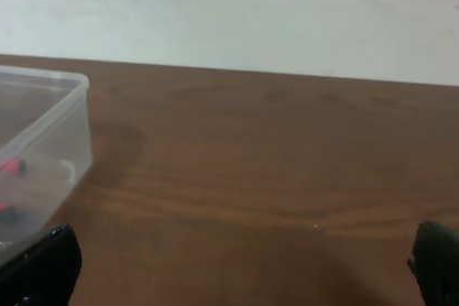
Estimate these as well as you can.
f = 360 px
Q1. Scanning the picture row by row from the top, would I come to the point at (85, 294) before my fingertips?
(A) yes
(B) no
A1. (B) no

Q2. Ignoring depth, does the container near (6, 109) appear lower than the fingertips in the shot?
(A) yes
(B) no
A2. (B) no

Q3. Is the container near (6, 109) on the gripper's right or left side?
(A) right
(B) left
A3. (B) left

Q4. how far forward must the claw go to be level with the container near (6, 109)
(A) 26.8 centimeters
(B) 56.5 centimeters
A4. (A) 26.8 centimeters

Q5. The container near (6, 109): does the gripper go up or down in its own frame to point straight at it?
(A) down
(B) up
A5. (A) down

